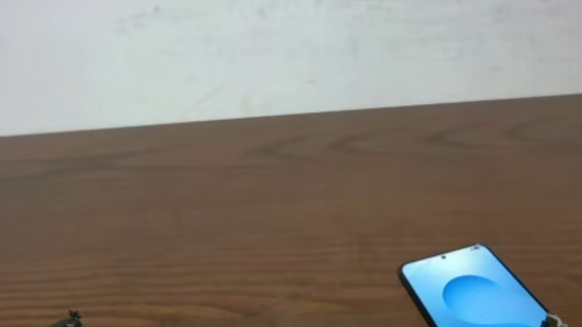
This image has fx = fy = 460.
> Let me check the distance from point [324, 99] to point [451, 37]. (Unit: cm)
About 17.9 centimetres
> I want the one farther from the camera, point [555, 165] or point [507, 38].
Point [507, 38]
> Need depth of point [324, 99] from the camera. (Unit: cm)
About 61.4 centimetres
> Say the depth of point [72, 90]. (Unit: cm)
About 60.9 centimetres
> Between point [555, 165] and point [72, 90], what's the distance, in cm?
About 58.0 centimetres
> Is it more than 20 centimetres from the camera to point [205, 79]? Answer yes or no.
Yes
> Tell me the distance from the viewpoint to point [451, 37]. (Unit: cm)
About 57.6 centimetres
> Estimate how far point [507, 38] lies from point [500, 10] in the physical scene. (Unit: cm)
About 3.8 centimetres
